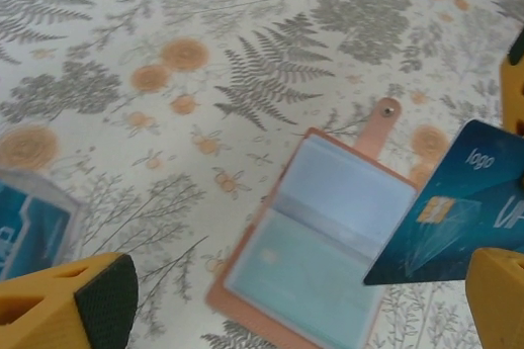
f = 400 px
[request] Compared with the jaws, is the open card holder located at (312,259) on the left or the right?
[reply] right
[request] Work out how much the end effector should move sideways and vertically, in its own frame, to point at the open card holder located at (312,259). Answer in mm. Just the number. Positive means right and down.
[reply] [10, 128]
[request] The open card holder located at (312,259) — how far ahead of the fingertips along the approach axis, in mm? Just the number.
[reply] 135
